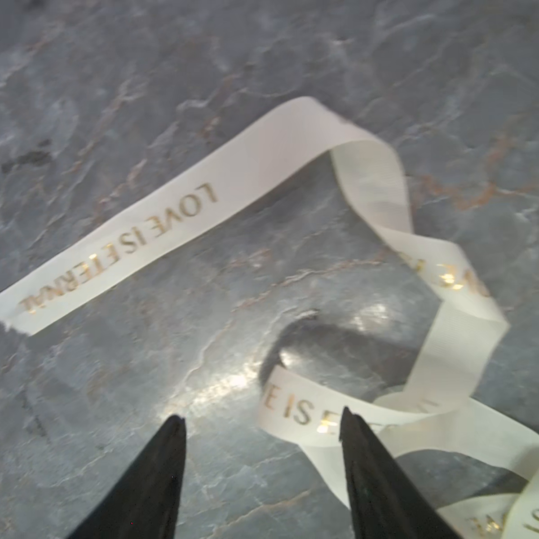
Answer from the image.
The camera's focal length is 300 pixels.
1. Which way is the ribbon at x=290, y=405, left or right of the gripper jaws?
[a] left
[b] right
[b]
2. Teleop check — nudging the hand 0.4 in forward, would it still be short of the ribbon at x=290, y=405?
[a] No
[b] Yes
[b]
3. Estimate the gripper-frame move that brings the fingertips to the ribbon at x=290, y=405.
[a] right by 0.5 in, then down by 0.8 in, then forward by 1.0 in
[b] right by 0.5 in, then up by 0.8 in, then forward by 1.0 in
[a]
